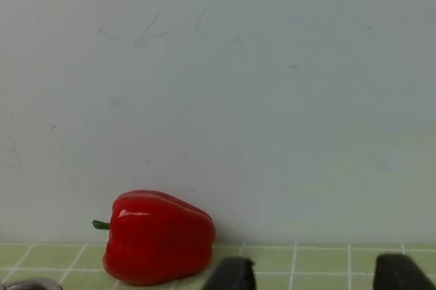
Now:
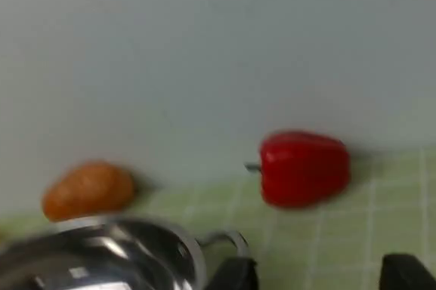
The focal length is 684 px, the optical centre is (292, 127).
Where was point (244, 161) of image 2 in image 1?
[94, 220]
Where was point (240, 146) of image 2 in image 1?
[93, 204]
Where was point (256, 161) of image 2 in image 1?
[107, 218]
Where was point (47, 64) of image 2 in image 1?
out of view
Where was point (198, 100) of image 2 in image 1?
[57, 140]
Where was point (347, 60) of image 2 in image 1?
[235, 129]
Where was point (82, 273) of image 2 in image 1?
out of view
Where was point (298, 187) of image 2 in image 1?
[148, 258]
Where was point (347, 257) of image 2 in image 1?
out of view
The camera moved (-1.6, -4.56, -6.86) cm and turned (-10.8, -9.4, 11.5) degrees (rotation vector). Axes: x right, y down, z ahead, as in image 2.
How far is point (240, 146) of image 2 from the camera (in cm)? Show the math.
Match in image 1: (93, 204)
Lens distortion: small
Corrected for the turn = (93, 204) rotated by (10.8, 9.4, -11.5) degrees = (217, 100)
Disparity in y = 100 - 146 = -46 px
Pixels from centre = 100 - 127 = -27 px
Depth = (focal length * move down - pixels from centre * move ahead) / disparity = (684 * (-4.56) - (-27) * (-6.86)) / (-46) = (-3119.04 - 185.22) / (-46) = -3304.26 / (-46) = 71.8 cm
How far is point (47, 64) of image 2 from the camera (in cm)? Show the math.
Match in image 1: out of view, so can't triangulate
Depth by eye: about 69.4 cm
